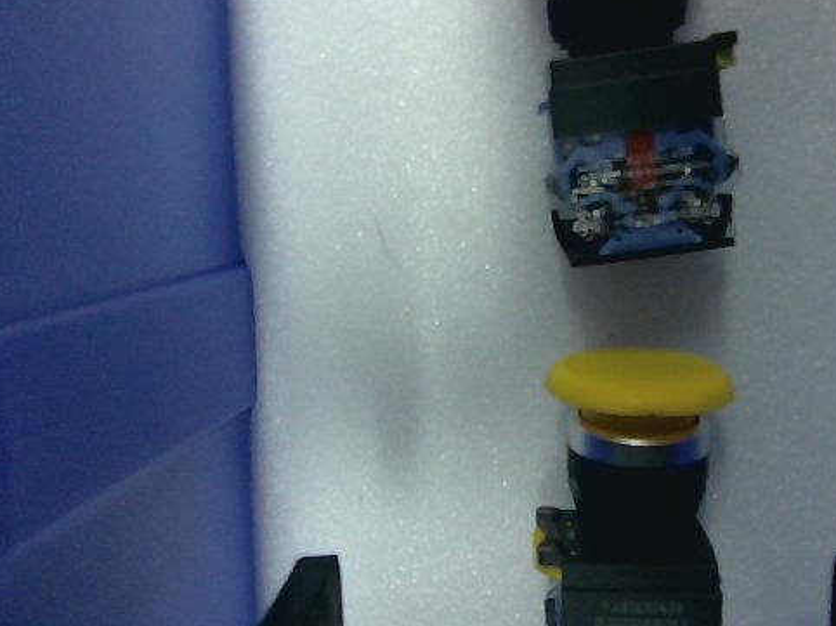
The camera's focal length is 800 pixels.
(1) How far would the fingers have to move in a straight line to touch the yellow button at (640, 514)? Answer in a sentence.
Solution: The gap is 15 mm.
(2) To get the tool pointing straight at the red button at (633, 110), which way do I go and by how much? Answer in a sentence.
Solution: Move 7 mm to the right and 91 mm up.
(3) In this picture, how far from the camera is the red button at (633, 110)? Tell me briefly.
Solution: About 151 mm from the camera.
